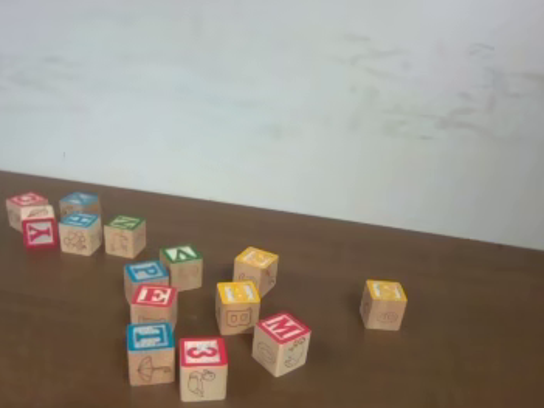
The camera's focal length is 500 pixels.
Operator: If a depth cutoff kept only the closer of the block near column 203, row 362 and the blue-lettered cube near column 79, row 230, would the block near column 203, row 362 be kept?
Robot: yes
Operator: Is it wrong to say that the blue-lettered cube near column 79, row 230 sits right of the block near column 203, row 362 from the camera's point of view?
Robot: yes
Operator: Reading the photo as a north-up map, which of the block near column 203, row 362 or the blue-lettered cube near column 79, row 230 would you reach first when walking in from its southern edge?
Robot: the block
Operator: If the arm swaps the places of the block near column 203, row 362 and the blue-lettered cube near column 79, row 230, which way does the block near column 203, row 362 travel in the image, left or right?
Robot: left
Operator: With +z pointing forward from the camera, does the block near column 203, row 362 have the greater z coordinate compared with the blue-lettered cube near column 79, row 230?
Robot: no
